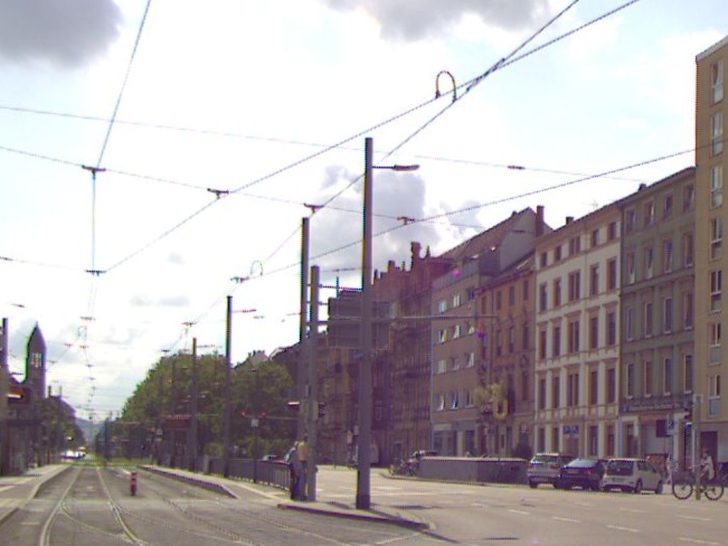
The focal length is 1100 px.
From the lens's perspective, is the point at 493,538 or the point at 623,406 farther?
the point at 623,406

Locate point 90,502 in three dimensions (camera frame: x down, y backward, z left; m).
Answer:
(5.91, -30.03, 7.22)

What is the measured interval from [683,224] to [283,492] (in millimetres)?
33948

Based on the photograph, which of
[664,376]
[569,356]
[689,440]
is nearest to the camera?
[689,440]

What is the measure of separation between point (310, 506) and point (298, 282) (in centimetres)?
1172

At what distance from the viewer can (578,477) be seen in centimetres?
4753

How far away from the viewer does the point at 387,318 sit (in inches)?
1411

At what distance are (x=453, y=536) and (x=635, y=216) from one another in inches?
2015

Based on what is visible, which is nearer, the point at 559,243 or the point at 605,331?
the point at 605,331

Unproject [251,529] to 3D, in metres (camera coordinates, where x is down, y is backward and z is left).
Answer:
(4.59, -20.59, 2.10)

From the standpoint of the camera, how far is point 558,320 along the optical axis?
77.4 metres

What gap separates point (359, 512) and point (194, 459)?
51190 mm

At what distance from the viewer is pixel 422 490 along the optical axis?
3636 centimetres

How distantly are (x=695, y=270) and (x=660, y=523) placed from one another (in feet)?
132

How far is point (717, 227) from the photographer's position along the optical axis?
57.3 m

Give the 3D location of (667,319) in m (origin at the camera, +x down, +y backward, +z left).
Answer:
(2.42, -62.04, -17.42)

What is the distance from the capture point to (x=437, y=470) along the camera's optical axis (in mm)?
65972

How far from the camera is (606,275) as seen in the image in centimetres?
7076

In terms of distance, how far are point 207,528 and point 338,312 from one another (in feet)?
52.3

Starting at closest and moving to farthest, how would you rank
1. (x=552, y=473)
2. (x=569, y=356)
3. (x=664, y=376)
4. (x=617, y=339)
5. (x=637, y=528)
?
(x=637, y=528) → (x=552, y=473) → (x=664, y=376) → (x=617, y=339) → (x=569, y=356)

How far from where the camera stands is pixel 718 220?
5729 cm

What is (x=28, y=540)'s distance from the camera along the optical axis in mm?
17828
